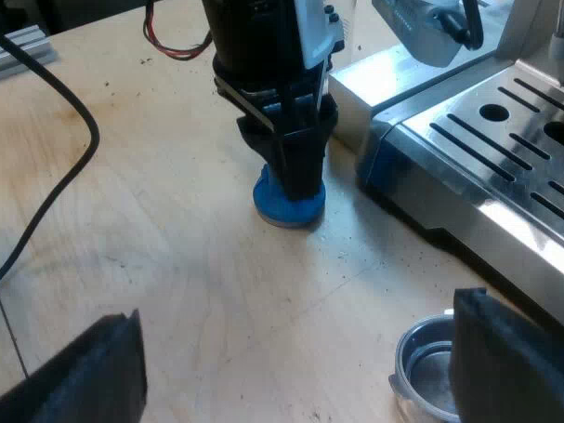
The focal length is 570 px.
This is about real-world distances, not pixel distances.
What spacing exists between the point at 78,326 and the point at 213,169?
0.499 feet

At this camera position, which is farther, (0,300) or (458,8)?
(0,300)

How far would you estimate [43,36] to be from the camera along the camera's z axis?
1.812 feet

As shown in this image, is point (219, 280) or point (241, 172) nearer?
point (219, 280)

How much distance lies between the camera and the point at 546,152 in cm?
34.4

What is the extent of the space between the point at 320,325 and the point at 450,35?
173mm

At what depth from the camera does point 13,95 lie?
510 mm

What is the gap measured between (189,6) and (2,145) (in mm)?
252

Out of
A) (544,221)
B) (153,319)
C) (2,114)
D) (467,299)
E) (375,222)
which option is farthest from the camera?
(2,114)

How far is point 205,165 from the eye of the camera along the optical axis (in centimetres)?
43.6

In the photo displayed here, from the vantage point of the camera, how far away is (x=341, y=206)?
0.399 meters

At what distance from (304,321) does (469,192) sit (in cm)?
12.2

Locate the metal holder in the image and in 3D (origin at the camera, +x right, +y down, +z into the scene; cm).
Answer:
(423, 357), at (7.3, 7.6, 29.5)

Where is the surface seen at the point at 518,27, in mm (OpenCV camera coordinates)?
(165, -128, 400)

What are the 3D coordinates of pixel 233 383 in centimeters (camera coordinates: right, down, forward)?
(-2.6, 9.4, 31.1)

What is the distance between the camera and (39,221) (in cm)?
40.2

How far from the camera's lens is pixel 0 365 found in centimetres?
32.6

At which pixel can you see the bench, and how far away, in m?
(166,226), 0.394 m

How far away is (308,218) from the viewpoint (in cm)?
38.2
